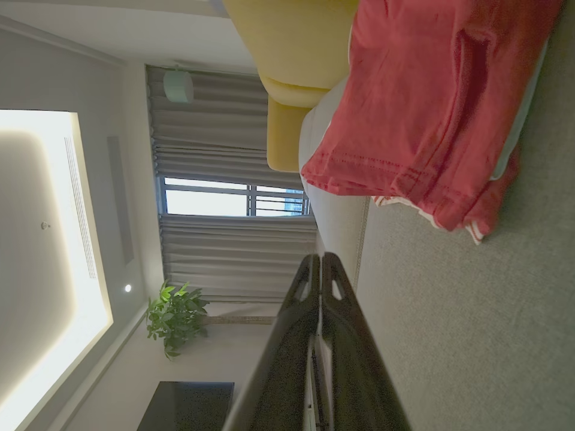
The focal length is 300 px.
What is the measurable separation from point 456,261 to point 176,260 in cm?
427.0

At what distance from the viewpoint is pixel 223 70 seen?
334.1cm

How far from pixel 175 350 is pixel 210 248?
1332 millimetres

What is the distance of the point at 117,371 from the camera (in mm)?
3050

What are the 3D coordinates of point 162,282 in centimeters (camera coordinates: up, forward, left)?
(-91.0, 411.0, 168.2)

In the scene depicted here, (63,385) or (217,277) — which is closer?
(63,385)

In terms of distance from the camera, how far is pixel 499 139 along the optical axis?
130mm

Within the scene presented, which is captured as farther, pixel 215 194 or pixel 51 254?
pixel 215 194

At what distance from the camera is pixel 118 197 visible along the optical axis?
3.57 meters

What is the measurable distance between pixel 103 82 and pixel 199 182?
1384mm

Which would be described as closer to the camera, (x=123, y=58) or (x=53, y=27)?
(x=53, y=27)

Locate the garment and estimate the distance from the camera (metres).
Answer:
[431, 114], 0.158 metres

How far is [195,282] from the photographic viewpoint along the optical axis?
4187mm

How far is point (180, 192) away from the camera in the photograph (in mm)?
4002

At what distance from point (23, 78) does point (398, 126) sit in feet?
9.73

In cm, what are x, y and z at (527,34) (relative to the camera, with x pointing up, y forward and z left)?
(7.8, 11.8, -10.2)

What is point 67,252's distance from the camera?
2820 millimetres

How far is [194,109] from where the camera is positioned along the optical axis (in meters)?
3.57
